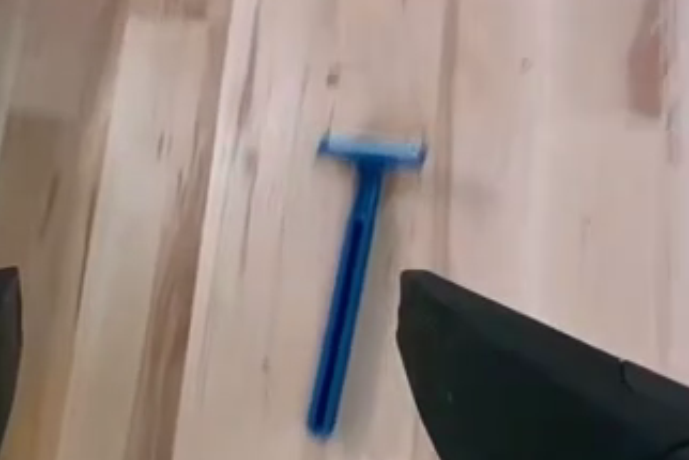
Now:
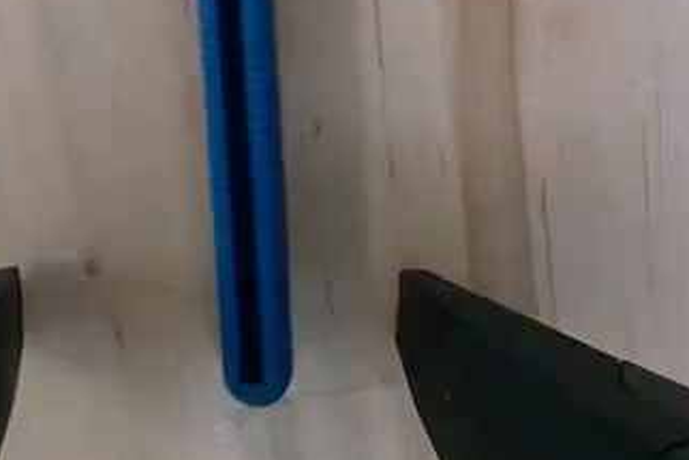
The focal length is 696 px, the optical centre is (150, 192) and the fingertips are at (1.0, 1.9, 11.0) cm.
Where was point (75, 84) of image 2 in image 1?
[283, 280]
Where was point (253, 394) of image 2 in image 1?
[317, 432]
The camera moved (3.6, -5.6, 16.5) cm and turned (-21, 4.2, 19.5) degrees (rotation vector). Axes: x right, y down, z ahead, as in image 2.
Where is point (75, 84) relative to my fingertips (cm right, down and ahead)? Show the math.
In image 1: (283, 280)
Lens distortion: small
Without the rotation = (283, 280) rotated by (21, -4.2, -19.5) degrees = (213, -16)
Shift in x = 213 - 75 = 138 px
Pixels from centre = 213 - 150 = 63 px
Depth = (focal length * move right - pixels from centre * move ahead) / shift = (696 * 3.6 - 63 * 16.5) / 138 = (2505.6 - 1039.5) / 138 = 1466.1 / 138 = 10.6 cm
Right of the camera = (x - centre x) * depth / focal length = (75 - 150) * 10.6 / 696 = -1.1 cm
Down from the camera = (y - centre y) * depth / focal length = (84 - 192) * 10.6 / 696 = -1.6 cm
From the fingertips = (right, down, depth) - fingertips = (-1.1, -1.6, 10.6) - (1.0, 1.9, 11.0) = (-2.1, -3.5, -0.4) cm
Between the fingers? no
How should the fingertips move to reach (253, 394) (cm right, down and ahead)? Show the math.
In image 1: (317, 432)
Lens distortion: small
Without the rotation = (317, 432) rotated by (21, -4.2, -19.5) degrees = (283, 115)
Shift in y = 115 - 394 = -279 px
Pixels from centre = 115 - 192 = -77 px
Depth = (focal length * move down - pixels from centre * move ahead) / shift = (696 * (-5.6) - (-77) * 16.5) / (-279) = (-3897.6 - (-1270.5)) / (-279) = -2627.1 / (-279) = 9.4 cm
Right of the camera = (x - centre x) * depth / focal length = (253 - 150) * 9.4 / 696 = 1.4 cm
Down from the camera = (y - centre y) * depth / focal length = (394 - 192) * 9.4 / 696 = 2.7 cm
From the fingertips = (right, down, depth) - fingertips = (1.4, 2.7, 9.4) - (1.0, 1.9, 11.0) = (0.4, 0.8, -1.6) cm
Between the fingers? yes
